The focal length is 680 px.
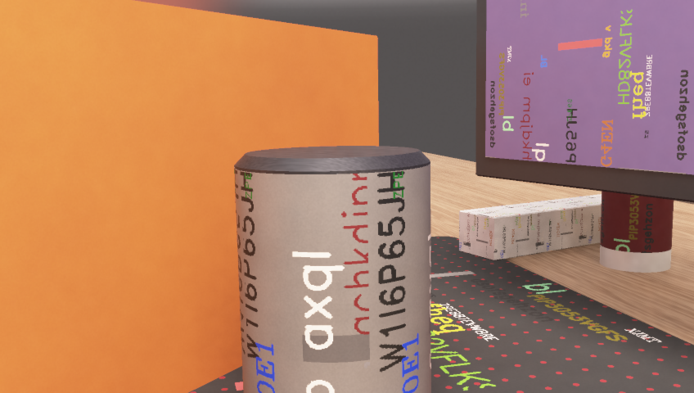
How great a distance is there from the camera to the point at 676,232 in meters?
0.66

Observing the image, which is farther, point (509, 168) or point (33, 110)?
point (509, 168)

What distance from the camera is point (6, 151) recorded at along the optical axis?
0.750 feet

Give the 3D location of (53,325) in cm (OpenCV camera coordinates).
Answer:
(-10.7, 4.7, 24.8)

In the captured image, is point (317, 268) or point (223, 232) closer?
point (317, 268)

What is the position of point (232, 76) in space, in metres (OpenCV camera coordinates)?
(-0.054, -0.056, 0.320)

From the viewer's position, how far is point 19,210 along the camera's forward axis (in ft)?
0.77

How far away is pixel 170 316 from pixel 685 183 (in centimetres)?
22.9

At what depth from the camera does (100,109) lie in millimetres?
259

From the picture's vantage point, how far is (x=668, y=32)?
11.46 inches

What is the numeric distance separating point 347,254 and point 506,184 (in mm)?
870

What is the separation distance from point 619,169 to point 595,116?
2.8 cm

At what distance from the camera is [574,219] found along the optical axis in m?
0.59

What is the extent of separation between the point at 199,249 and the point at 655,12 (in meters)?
0.23

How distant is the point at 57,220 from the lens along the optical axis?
0.25 m

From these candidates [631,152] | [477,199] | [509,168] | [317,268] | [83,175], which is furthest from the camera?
[477,199]

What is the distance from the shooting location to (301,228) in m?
0.23
